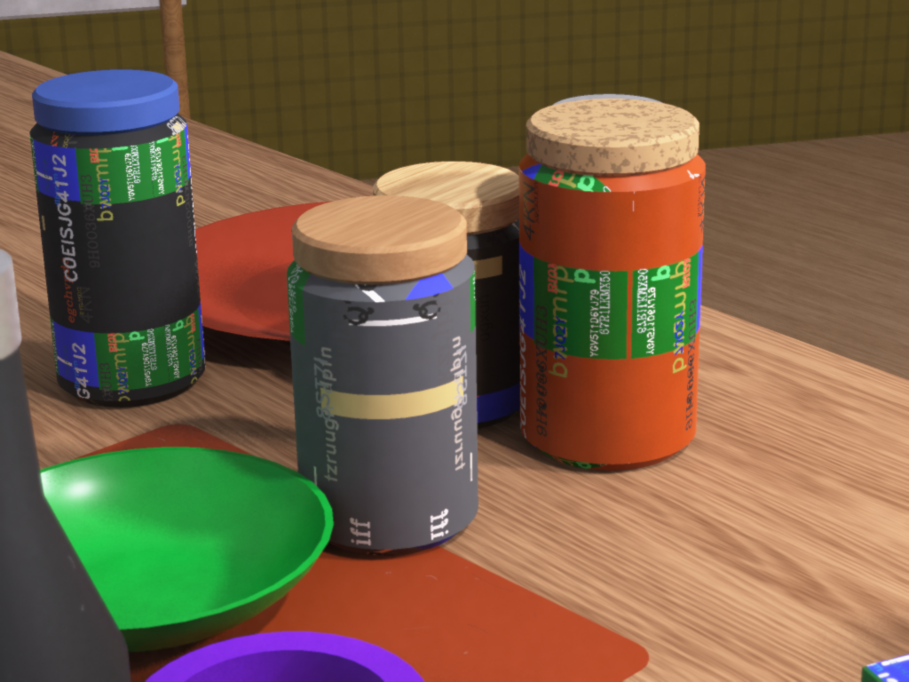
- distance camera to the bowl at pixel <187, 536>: 28.7 inches
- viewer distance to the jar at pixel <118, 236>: 32.6 inches
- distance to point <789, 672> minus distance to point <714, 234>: -115.0 inches
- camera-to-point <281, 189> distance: 46.8 inches
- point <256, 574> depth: 27.5 inches
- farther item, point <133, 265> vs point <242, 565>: point <133, 265>
